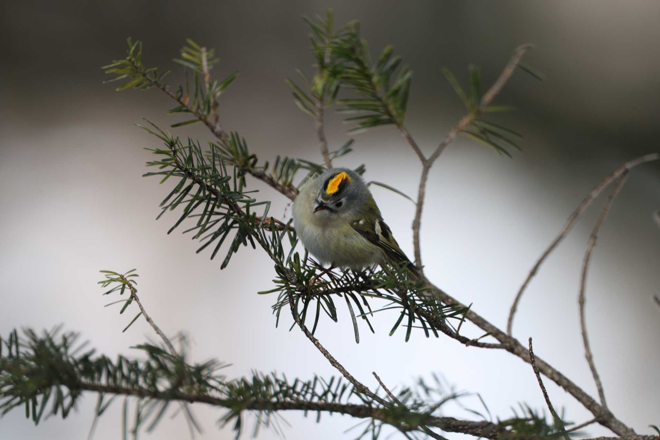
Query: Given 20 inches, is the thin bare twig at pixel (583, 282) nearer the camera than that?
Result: yes
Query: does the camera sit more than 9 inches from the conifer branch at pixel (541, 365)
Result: yes
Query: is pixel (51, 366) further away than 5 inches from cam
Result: yes
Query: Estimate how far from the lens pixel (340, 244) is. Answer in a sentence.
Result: Pixel (340, 244) has a depth from the camera of 15.5 inches.
